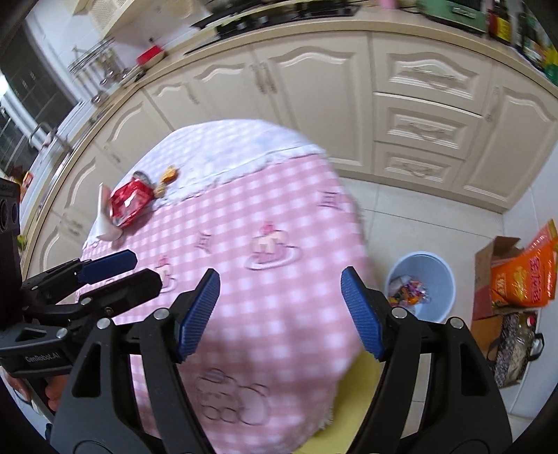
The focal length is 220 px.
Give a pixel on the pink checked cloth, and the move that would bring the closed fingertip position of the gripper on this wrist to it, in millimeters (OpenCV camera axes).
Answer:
[279, 196], offset (-3, -59, 120)

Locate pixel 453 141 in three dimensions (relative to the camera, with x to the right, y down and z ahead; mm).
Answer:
(640, -271, 575)

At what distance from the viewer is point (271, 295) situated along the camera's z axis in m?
0.194

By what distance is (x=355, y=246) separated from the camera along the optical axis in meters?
0.194

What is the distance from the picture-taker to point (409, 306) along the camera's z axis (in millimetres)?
668

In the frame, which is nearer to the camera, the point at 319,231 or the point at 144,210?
the point at 319,231

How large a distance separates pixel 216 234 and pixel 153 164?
0.270 metres

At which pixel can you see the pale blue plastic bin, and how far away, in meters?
(441, 279), 0.547 meters

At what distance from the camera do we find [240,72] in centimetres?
70.5

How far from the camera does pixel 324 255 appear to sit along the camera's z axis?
0.198 meters

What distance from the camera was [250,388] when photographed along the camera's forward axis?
15.0cm

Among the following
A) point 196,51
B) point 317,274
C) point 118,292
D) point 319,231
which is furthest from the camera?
point 196,51

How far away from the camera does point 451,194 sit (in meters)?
0.799

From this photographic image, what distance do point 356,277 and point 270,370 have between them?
128 millimetres

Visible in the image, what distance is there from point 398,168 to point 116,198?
3.262 feet

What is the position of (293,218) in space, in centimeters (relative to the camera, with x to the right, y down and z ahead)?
(1.3, 0.3, 22.9)

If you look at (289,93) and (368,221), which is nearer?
(289,93)

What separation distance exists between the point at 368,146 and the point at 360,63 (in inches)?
14.87

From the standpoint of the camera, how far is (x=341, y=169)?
3.340ft
